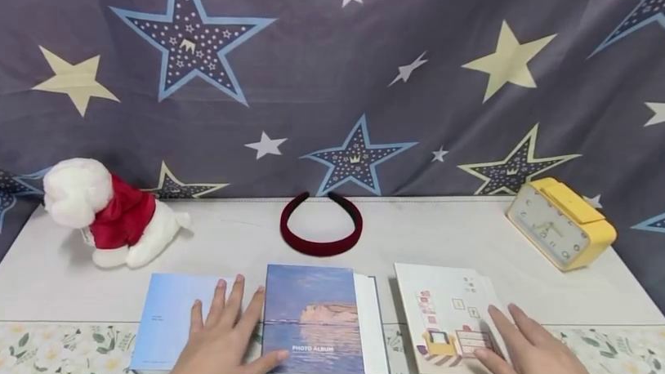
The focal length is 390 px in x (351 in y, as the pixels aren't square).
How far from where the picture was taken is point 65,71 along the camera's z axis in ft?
1.726

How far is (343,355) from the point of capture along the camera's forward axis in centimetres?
48.0

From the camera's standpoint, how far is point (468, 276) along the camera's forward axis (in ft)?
1.957

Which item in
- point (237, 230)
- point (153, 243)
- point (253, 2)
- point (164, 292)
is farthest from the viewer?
point (237, 230)

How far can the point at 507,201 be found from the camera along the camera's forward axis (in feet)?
2.472

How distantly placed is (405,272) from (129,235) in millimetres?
412

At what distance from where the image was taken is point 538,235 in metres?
0.686

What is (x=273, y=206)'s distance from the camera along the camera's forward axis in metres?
0.736

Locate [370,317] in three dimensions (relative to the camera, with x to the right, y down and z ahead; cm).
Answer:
(5.3, 20.3, 54.1)

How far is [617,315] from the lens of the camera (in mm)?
587

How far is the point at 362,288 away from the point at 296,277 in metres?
0.102

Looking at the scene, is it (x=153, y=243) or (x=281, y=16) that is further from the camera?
(x=153, y=243)

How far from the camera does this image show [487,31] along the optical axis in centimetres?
57.2

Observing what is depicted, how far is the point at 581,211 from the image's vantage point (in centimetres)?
60.2

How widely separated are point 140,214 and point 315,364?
345 mm

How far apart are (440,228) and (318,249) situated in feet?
0.729

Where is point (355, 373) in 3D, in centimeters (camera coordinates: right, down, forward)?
(2.9, 25.5, 46.9)

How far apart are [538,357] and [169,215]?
538 millimetres

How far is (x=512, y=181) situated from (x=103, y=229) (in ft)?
2.273

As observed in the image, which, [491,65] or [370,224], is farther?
[370,224]

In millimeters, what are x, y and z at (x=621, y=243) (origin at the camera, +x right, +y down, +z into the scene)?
(468, 105, 692)

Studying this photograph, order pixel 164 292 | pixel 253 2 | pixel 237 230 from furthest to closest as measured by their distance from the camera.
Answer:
1. pixel 237 230
2. pixel 164 292
3. pixel 253 2

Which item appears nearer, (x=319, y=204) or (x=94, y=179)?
(x=94, y=179)
